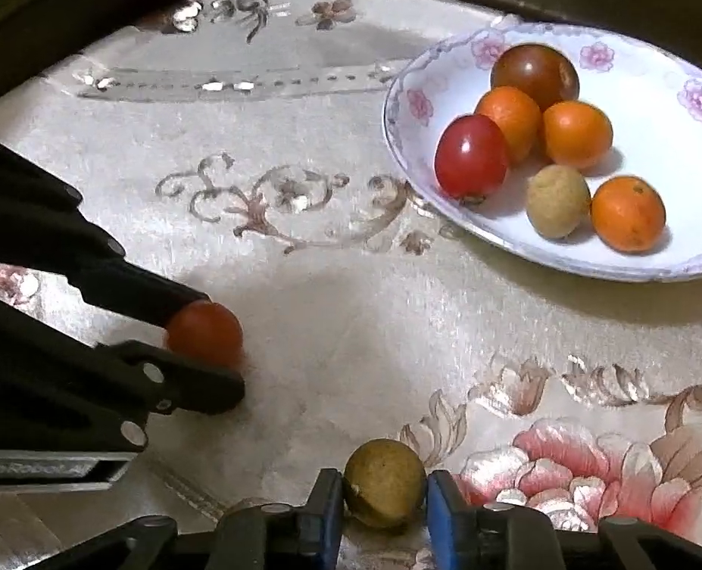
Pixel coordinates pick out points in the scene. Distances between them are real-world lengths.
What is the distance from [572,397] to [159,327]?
15.9cm

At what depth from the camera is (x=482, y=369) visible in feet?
0.622

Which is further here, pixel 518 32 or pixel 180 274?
pixel 518 32

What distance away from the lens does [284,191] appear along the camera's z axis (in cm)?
25.5

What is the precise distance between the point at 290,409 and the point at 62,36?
338 millimetres

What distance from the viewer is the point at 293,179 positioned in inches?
10.24

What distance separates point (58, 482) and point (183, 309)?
0.084 meters

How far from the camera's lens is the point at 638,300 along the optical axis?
7.83 inches

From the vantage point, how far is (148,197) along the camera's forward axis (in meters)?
0.263

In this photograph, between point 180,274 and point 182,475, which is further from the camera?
point 180,274

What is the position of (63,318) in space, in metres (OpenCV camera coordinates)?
(-0.127, 0.012, 0.224)

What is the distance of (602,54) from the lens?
267mm

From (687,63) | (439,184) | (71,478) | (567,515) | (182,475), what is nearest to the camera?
(71,478)

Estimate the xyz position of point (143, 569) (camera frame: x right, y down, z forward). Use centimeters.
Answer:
(-3.0, 3.9, 6.8)

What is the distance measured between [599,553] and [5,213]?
168 millimetres

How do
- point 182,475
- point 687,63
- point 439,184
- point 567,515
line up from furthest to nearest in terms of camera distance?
point 687,63 → point 439,184 → point 182,475 → point 567,515

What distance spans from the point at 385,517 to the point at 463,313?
96 mm

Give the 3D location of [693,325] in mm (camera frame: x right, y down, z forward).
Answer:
(132, 13, 188)

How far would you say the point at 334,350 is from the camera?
0.663 feet

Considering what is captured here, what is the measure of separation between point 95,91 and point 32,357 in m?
0.277

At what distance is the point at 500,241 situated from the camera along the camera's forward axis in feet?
0.593

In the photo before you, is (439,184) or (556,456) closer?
(556,456)

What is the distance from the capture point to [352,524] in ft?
0.529
